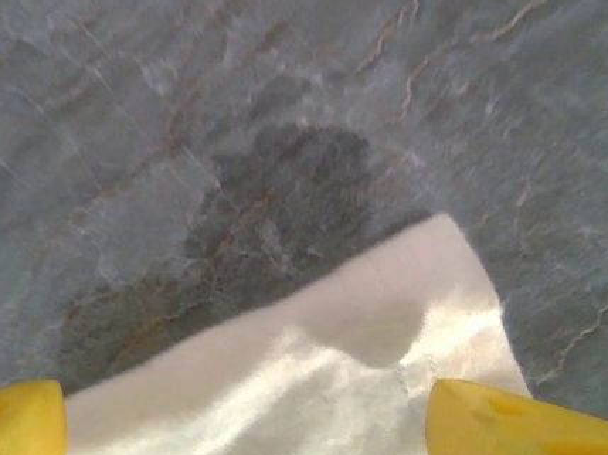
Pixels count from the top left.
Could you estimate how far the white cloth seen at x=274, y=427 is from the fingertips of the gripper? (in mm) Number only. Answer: 16
